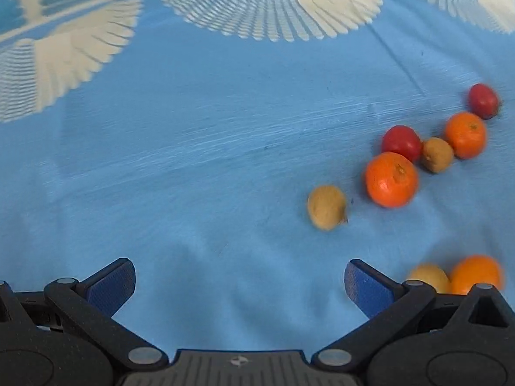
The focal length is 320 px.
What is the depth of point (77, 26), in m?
0.307
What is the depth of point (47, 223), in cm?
21.3
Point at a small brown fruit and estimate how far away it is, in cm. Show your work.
Pixel: (327, 204)
Opposite edges: (326, 185), (326, 230)
Apparent size = 230 - 185 = 45 px
True size ≈ 2.8 cm
Distance = focal length × true size / apparent size = 320 × 2.8 / 45 = 19.9 cm
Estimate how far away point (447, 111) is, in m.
0.238
